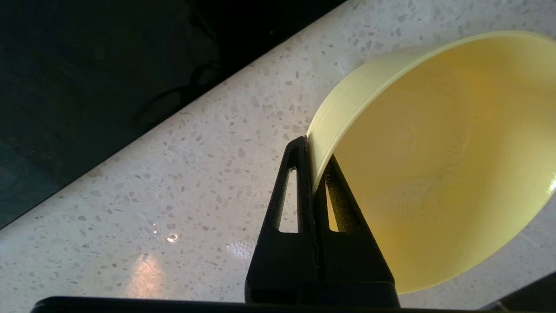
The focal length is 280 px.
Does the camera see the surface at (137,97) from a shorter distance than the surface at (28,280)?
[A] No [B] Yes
[B]
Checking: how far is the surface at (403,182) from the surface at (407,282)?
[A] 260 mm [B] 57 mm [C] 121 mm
[B]
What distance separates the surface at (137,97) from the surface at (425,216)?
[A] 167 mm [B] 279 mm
[A]
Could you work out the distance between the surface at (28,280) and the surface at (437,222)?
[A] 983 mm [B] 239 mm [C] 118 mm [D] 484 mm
[B]
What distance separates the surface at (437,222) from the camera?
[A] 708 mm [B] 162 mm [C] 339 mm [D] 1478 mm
[B]
